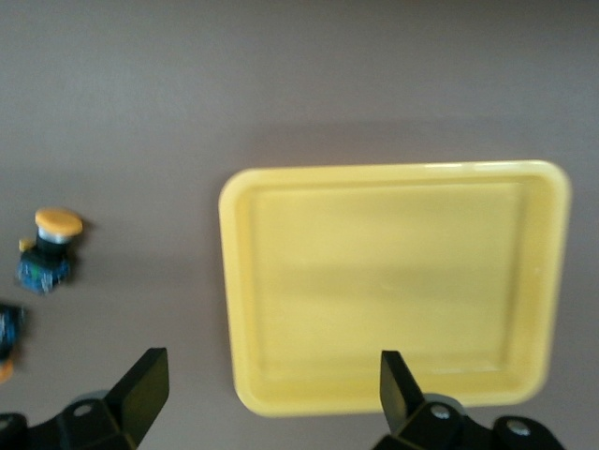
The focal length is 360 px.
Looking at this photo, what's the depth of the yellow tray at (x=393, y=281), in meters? 0.386 meters
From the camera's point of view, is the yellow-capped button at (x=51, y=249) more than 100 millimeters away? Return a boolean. true
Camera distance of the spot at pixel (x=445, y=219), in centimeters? 37.2 centimeters
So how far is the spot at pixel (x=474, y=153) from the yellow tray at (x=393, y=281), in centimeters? 15.3 centimeters
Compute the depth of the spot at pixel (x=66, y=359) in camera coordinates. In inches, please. 15.7 inches
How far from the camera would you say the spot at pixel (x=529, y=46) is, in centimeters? 33.6 centimeters
